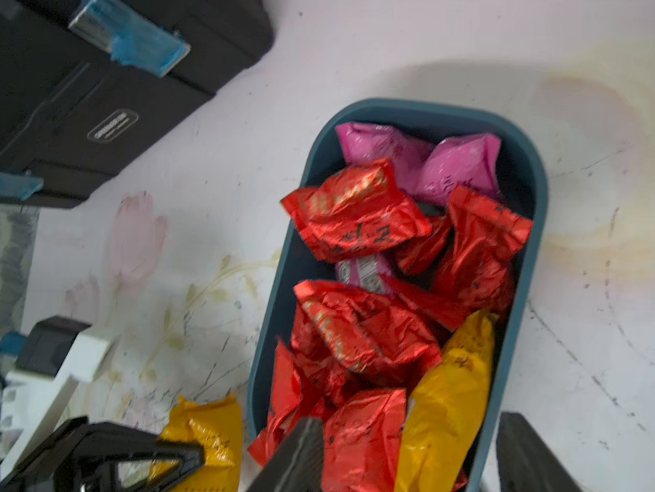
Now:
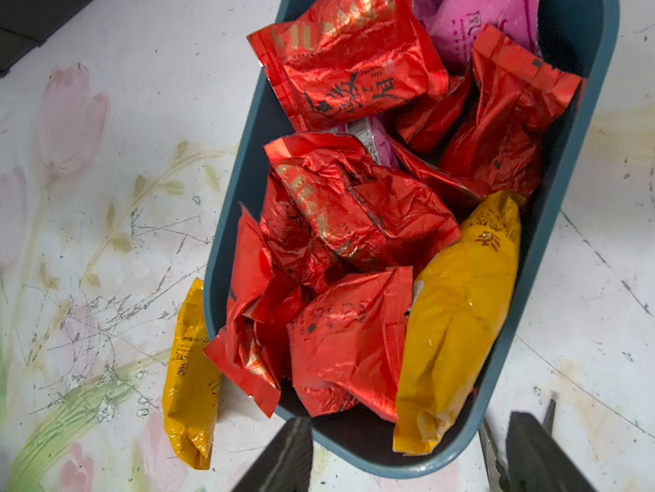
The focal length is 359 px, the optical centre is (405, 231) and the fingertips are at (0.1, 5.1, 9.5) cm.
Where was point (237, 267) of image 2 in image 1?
[275, 388]
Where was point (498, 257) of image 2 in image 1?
[471, 377]
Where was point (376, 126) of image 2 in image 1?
[379, 259]
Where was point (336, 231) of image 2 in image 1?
[349, 353]
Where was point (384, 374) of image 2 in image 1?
[386, 478]
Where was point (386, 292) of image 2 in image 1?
[386, 410]
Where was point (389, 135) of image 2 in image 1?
[389, 265]
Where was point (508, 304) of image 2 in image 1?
[482, 414]
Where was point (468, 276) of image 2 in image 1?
[447, 396]
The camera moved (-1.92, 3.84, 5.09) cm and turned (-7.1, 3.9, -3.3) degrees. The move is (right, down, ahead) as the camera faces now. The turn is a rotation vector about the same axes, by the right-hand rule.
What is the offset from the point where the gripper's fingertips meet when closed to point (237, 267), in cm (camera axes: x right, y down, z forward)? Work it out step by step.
In image 1: (275, 388)
Lens distortion: small, but non-square pixels can throw off triangulation
Depth by eye ≈ 17.3 cm
Right of the camera = (x - centre x) × depth / focal length = (237 - 405) × 17.3 / 359 = -8.1 cm
Down from the camera = (y - centre y) × depth / focal length = (267 - 231) × 17.3 / 359 = 1.7 cm
From the fingertips = (right, down, depth) - fingertips = (-8.1, 1.7, 17.3) - (0.1, 5.1, 9.5) = (-8.2, -3.4, 7.8) cm
Between the fingers? no
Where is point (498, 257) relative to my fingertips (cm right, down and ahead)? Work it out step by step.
In image 1: (471, 377)
Lens distortion: small, but non-square pixels can throw off triangulation
Depth by eye ≈ 14.3 cm
Right of the camera = (x - centre x) × depth / focal length = (498 - 405) × 14.3 / 359 = 3.7 cm
Down from the camera = (y - centre y) × depth / focal length = (257 - 231) × 14.3 / 359 = 1.0 cm
From the fingertips = (right, down, depth) - fingertips = (3.7, 1.0, 14.3) - (0.1, 5.1, 9.5) = (3.6, -4.1, 4.8) cm
Between the fingers? no
